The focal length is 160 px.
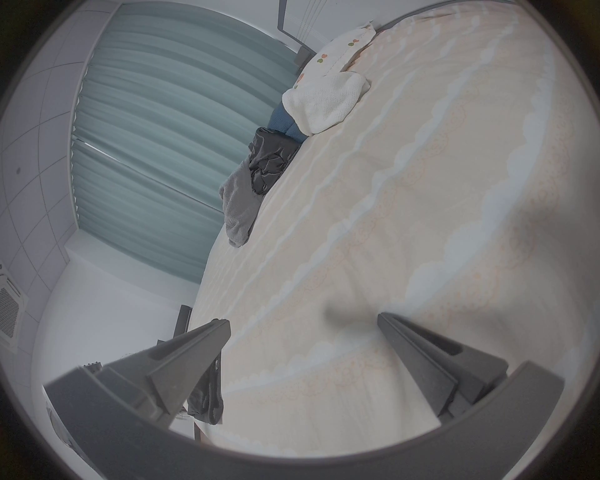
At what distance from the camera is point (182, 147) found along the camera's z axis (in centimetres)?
119.9

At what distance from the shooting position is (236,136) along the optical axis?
1.26 meters

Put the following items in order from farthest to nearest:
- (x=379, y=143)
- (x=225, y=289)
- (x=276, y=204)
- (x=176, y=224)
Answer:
(x=176, y=224)
(x=225, y=289)
(x=276, y=204)
(x=379, y=143)

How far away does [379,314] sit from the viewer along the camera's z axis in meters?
0.08

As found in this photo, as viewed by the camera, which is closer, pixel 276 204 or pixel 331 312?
pixel 331 312

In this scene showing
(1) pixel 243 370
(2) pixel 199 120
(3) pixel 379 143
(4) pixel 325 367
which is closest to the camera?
(4) pixel 325 367

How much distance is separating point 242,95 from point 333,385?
1.69 metres

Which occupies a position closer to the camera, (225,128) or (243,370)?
(243,370)

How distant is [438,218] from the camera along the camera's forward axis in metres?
0.07

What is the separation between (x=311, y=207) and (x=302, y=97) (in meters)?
0.21

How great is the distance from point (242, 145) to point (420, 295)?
165.6 cm

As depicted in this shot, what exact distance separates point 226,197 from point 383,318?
0.43 metres

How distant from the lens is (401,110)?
0.12 m

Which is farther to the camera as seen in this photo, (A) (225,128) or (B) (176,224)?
(B) (176,224)

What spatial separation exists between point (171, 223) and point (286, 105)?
217.1cm

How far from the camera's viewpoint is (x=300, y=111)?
0.25 meters

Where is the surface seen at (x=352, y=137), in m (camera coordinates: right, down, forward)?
(0.067, -0.132, 0.180)

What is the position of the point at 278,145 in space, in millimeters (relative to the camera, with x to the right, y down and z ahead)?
(-51, -227, 351)

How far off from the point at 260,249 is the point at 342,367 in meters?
0.23

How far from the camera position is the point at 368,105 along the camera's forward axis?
177mm

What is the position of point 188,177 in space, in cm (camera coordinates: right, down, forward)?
(-115.3, -65.0, 140.8)

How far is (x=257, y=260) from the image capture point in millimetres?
277

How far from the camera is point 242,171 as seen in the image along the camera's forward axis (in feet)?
1.34
